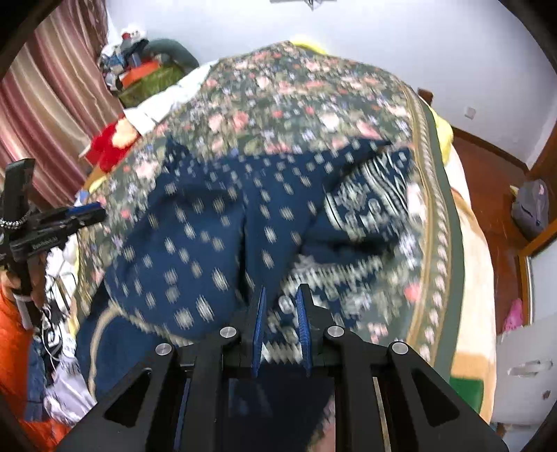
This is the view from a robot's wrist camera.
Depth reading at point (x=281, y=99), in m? roughly 0.382 m
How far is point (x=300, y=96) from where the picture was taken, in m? roughly 0.380 m
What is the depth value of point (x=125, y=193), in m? roughly 0.371 m
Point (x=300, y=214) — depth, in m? roughly 0.229 m
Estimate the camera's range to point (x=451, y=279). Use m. roughly 0.175 m
